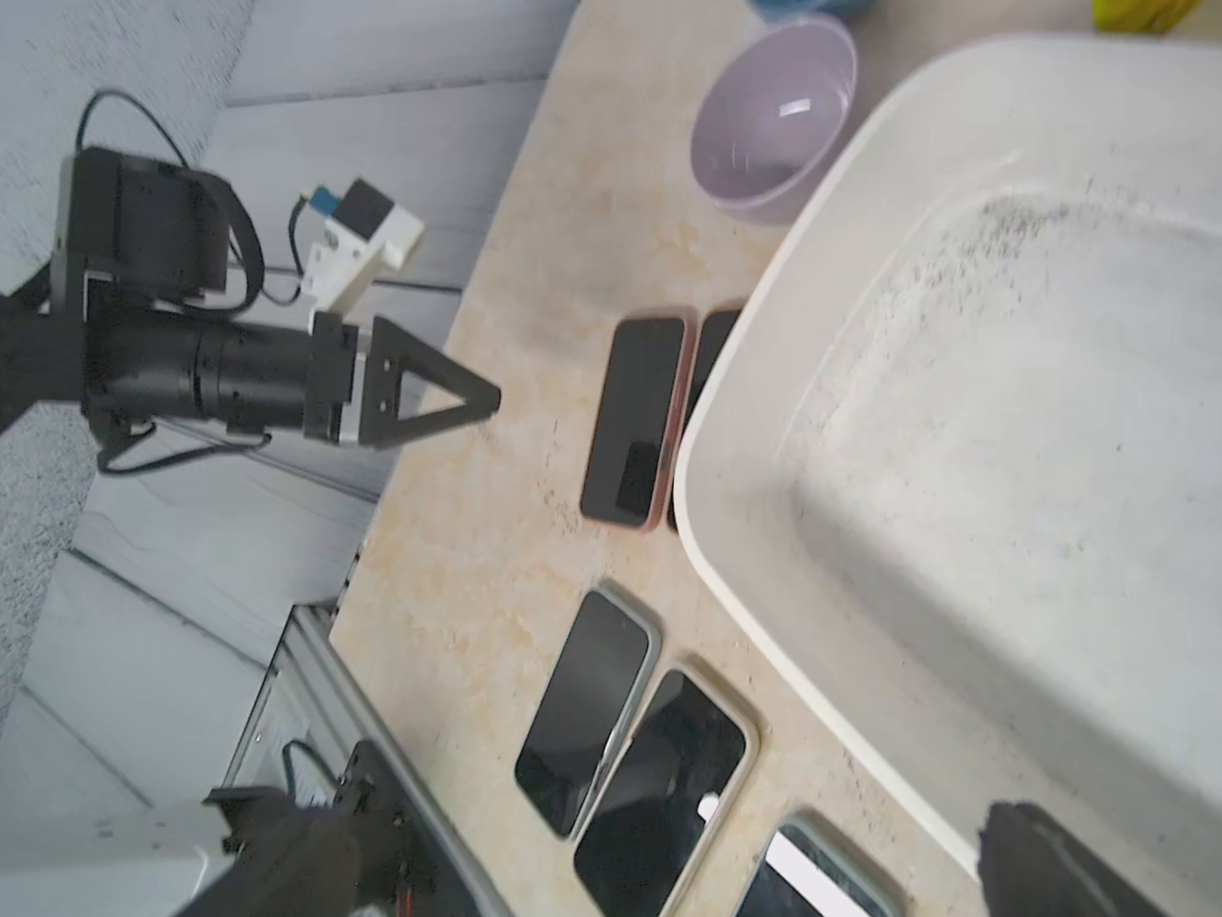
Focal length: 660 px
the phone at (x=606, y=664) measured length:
0.150 m
